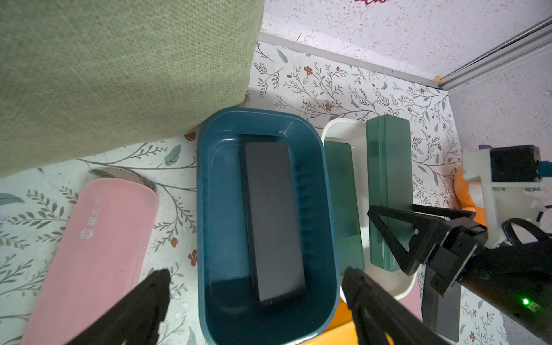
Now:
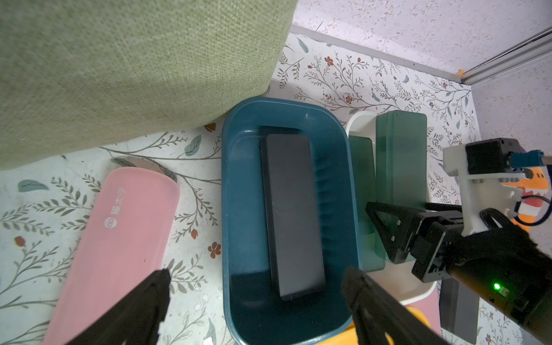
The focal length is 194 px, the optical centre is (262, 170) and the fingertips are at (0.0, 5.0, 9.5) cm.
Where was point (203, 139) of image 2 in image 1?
[183, 148]
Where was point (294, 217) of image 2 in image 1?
[274, 222]
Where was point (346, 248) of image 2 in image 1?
[324, 251]
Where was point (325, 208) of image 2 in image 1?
[305, 212]
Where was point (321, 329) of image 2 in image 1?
[298, 332]
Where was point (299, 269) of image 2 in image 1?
[280, 274]
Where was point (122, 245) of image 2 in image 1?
[99, 255]
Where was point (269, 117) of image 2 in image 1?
[248, 126]
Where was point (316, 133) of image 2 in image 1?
[295, 140]
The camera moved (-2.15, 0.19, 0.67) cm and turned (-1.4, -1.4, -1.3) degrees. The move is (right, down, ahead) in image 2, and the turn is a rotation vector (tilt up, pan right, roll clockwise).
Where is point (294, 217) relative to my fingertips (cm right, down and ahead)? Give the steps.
Match in image 1: (274, 222)
Lens distortion: small, but non-square pixels can throw off triangulation
Depth by eye ≈ 24.5 cm
Right of the camera ≈ 4.1 cm
Down from the camera ≈ 5.5 cm
Offset = (right, down, depth) - fingertips = (4.1, 5.5, 24.5) - (0.0, 5.0, 9.5) = (4.1, 0.5, 15.0) cm
Between the fingers? no
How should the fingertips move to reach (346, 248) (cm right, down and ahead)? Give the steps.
Match in image 1: (324, 251)
Lens distortion: small
With the camera's turn undone = (324, 251) rotated by (1.4, 1.4, 1.3) degrees = (327, 248)
Disparity in x = 327 - 346 = -19 px
Pixels from centre = 327 - 262 = 65 px
Depth = (focal length * move right - pixels from centre * move ahead) / disparity = (194 * (-2.15) - 65 * 0.67) / (-19) = (-417.1 - 43.55) / (-19) = -460.65 / (-19) = 24.2 cm
Right of the camera ≈ 10.5 cm
Down from the camera ≈ 9.2 cm
Offset = (right, down, depth) - fingertips = (10.5, 9.2, 24.2) - (0.0, 5.0, 9.5) = (10.5, 4.2, 14.7) cm
Between the fingers? no
